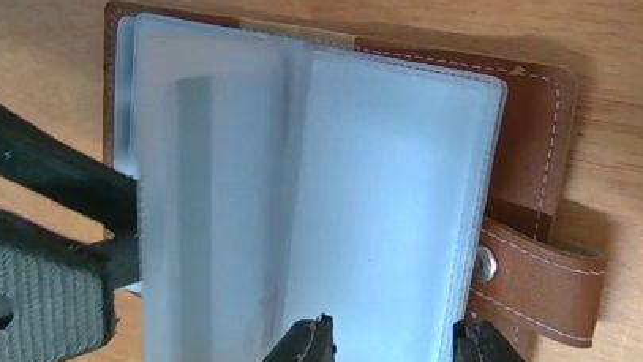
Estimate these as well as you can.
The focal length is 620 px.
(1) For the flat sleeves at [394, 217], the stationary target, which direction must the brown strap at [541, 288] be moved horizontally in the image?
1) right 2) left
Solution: 2
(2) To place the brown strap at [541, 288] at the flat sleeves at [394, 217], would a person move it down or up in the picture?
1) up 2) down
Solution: 1
